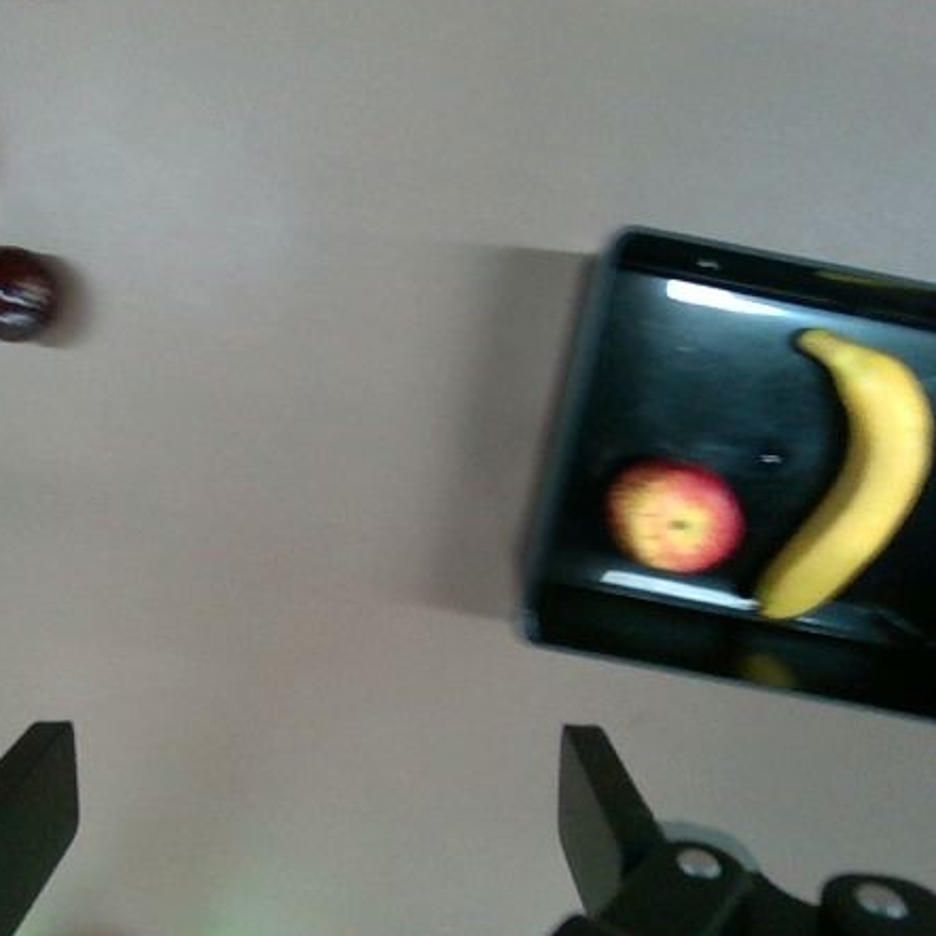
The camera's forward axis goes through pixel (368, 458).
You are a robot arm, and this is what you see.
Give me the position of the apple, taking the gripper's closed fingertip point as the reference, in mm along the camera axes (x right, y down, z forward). (194, -25, 327)
